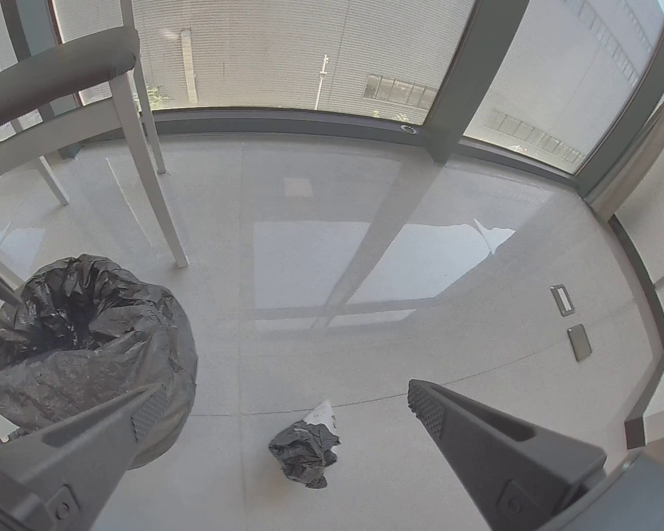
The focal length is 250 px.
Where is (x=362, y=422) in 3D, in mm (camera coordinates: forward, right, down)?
(450, 67, 299)

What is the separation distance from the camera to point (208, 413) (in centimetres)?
38.8

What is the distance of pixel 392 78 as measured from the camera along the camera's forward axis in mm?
844

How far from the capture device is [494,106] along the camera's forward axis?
0.978 meters

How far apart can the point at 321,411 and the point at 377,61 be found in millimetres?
1078

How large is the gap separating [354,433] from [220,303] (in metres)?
0.373

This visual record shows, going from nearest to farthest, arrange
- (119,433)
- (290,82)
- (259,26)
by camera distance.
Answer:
(119,433), (259,26), (290,82)

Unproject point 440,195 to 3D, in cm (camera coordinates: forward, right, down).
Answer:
(89.7, 40.3, -25.1)

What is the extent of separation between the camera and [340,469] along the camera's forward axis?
39.5cm

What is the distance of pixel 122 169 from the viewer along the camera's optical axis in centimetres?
61.8

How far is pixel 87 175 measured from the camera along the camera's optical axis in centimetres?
57.3

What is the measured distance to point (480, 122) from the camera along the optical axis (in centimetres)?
104.5

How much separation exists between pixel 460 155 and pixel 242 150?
995 millimetres

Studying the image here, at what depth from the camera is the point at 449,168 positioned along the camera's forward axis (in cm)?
102.7

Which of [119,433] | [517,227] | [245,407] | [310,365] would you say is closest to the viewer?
[119,433]

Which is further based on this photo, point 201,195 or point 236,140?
point 236,140

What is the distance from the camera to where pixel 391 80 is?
0.850 meters

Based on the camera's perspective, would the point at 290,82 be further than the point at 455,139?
No

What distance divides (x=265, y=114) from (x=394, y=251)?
66.6 cm

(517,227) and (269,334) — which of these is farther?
(517,227)

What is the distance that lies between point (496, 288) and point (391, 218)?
38.6 cm

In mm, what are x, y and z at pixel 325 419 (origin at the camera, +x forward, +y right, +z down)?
(433, -4, 285)

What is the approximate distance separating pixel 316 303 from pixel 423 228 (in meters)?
0.428
